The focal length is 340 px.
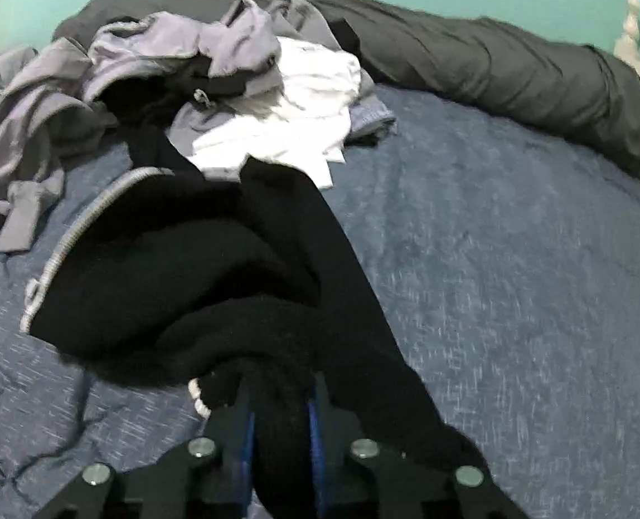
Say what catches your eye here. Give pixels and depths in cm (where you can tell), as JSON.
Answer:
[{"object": "black garment", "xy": [198, 268], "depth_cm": 20.1}, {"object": "white shirt", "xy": [293, 124], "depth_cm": 47.7}, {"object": "white drawstring", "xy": [198, 393]}, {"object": "rolled grey duvet", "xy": [505, 63], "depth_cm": 61.3}]

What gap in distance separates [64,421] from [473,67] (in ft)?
2.951

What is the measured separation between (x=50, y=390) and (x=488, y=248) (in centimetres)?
46.7

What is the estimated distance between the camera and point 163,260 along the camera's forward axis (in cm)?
20.6

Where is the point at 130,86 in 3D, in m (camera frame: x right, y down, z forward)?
(-0.340, -0.339, 0.511)

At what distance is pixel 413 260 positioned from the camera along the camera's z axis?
0.339 meters

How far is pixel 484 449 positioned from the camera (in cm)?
21.2

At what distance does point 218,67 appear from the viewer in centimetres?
48.1

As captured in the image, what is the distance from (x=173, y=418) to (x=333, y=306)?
14.0 cm

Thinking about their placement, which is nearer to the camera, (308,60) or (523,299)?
(523,299)

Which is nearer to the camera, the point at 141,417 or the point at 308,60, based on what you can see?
the point at 141,417

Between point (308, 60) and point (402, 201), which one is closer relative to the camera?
point (402, 201)

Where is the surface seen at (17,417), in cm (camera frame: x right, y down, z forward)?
(-25.7, 12.9, 18.2)

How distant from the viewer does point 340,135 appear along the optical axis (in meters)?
0.475

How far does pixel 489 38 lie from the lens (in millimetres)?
645

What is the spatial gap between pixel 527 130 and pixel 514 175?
0.913ft

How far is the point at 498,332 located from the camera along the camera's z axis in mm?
288

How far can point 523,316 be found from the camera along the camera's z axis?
303 mm
